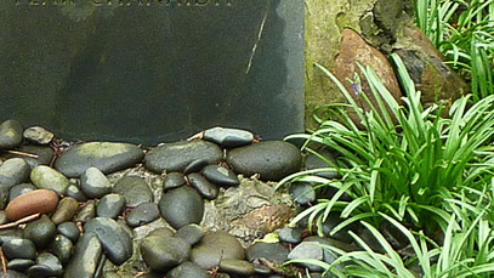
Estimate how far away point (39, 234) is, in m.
3.020
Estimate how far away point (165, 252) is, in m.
2.949
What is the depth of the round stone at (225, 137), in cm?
334.6
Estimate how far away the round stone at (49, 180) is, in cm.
322.9
